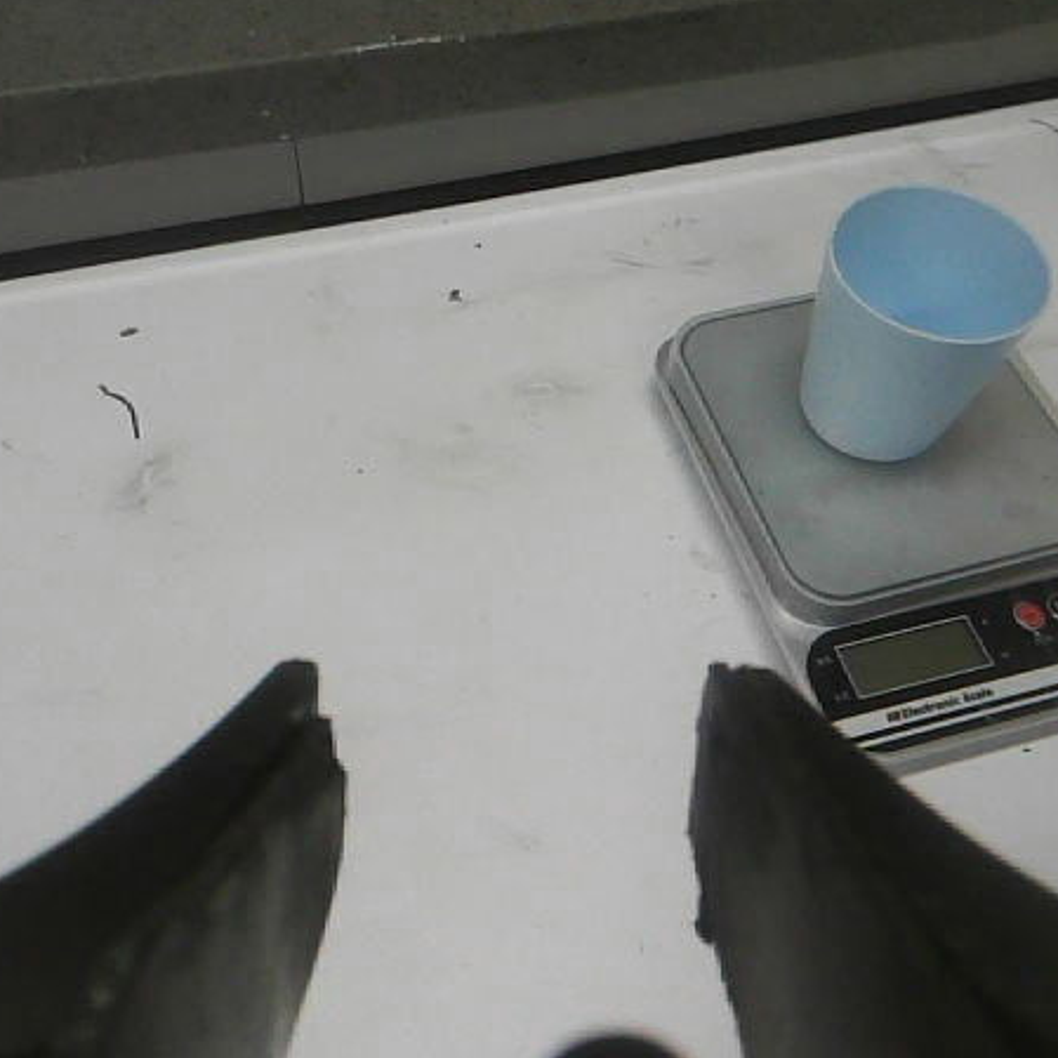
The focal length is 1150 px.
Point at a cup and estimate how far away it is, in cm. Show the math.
Position in the image: (936, 283)
Endpoints: (820, 434), (983, 204)
Size in the image = sqrt((983 - 820)**2 + (434 - 204)**2) = 282 px
True size ~ 10.0 cm
Distance = focal length * true size / size in the image = 1150 * 10.0 / 282 = 40.8 cm
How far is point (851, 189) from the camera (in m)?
0.598
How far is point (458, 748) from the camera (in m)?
0.409
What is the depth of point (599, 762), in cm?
40.9
